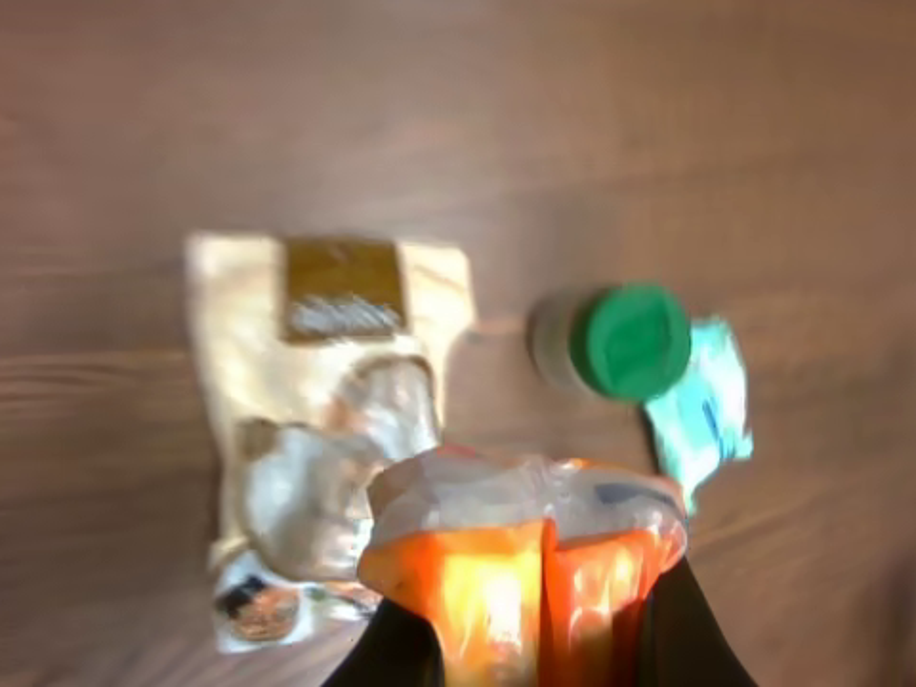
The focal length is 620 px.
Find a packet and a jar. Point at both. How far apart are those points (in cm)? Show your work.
Packet: pixel (329, 315), depth ≈ 33.8 cm
Jar: pixel (609, 340), depth ≈ 33.4 cm
Gap in the image plane ≈ 15.3 cm
Depth gap = 33.8 - 33.4 = 0.4 cm
Straight-line distance = √(gap in the image plane² + depth gap²) = √(15.3² + 0.4²) = 15.3 cm
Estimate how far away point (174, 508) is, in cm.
33.8
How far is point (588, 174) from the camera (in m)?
0.42
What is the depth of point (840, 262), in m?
0.50
